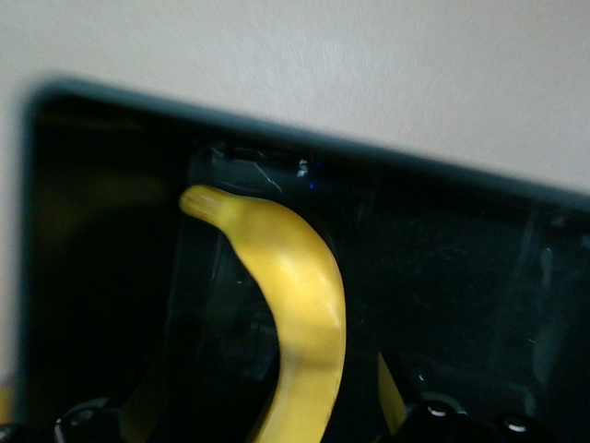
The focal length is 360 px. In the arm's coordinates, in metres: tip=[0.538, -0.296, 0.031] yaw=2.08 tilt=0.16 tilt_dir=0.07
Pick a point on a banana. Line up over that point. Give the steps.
Banana: pixel (295, 305)
Where the gripper would land: (277, 349)
Gap right in the image: about 0.009 m
Gap up in the image: about 0.024 m
Image right, in the arm's axes = (cos(yaw), sin(yaw)) = (cos(2.08), sin(2.08)) = (-0.487, 0.873)
Image up, in the arm's axes = (-sin(yaw), cos(yaw)) = (-0.873, -0.487)
Move = gap right * image right + gap up * image up = 0.009 * (-0.487, 0.873) + 0.024 * (-0.873, -0.487) = (-0.025, -0.004) m
Target = tip + move = (0.538, -0.296) + (-0.025, -0.004) = (0.513, -0.300) m
Length of the move = sqrt((-0.025)^2 + (-0.004)^2) = 0.025 m
Already lined up (within 0.02 m)? 0.025 >= 0.02, so no
